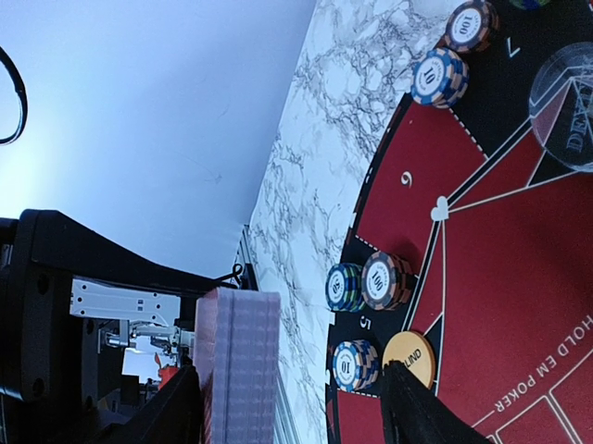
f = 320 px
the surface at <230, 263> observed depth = 0.785 m
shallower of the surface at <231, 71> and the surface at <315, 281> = The surface at <315, 281>
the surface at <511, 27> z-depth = 0.132 m
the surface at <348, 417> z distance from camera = 0.232 m
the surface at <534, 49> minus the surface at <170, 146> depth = -0.475 m
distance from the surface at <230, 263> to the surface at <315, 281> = 0.477 m
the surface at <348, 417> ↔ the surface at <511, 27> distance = 0.309 m
